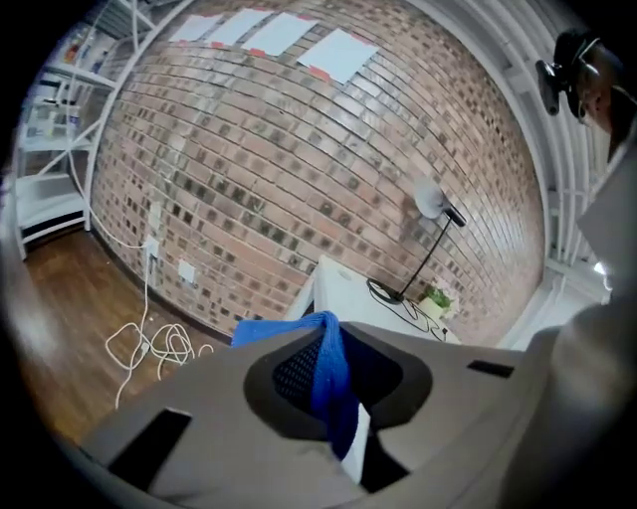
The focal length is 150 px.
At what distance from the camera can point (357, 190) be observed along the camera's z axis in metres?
0.524

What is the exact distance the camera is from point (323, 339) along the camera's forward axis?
9.7cm

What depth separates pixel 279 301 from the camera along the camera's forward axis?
63.3cm

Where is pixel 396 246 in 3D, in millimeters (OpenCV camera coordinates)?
(281, -8, 617)

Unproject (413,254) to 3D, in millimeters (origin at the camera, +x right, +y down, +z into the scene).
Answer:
(380, 34, 644)

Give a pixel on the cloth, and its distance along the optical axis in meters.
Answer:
(330, 373), 0.084 meters

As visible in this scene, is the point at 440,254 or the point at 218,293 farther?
the point at 440,254

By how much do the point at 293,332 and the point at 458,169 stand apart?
2.872 feet

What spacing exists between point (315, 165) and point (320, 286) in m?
0.401

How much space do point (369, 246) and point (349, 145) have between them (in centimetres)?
39.0

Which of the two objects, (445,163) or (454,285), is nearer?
(445,163)

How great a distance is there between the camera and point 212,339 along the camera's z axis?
66.1 centimetres

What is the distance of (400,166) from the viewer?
0.510 meters

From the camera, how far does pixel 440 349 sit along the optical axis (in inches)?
1.88

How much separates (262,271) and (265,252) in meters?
0.090

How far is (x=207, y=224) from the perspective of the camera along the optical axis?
0.490 m

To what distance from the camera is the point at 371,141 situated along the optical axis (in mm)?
471

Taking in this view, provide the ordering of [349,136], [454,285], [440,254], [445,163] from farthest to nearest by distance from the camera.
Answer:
[454,285] → [440,254] → [445,163] → [349,136]
